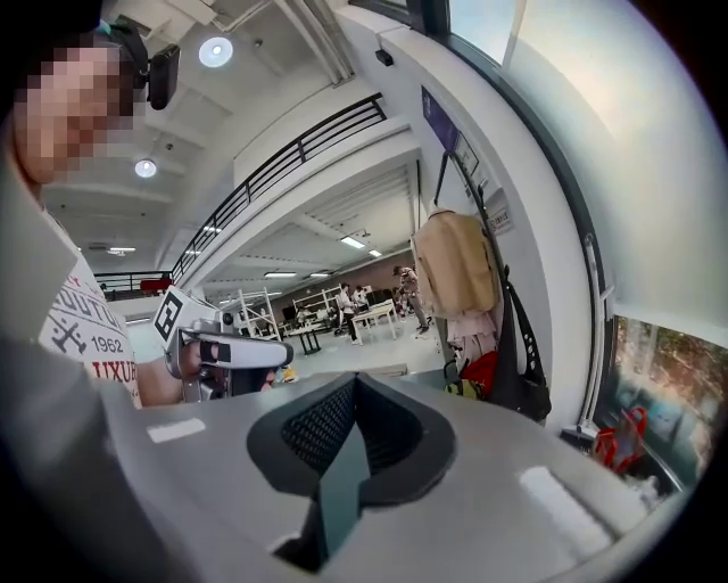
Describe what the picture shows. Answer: A fisheye view past a dark gripper shows a person in a printed white shirt holding a gripper device with a square marker, with a coat hanging by a window and people around tables in the background.
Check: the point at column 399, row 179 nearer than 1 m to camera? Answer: No.
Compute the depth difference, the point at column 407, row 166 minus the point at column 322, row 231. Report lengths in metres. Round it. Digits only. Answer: -1.3
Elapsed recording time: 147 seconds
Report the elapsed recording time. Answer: 147 seconds
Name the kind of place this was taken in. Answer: a large indoor workshop or open workspace
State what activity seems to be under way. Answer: operating a hand-held gripper
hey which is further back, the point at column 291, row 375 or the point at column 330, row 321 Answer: point at column 330, row 321
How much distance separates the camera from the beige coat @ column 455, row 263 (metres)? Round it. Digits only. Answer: 1.1
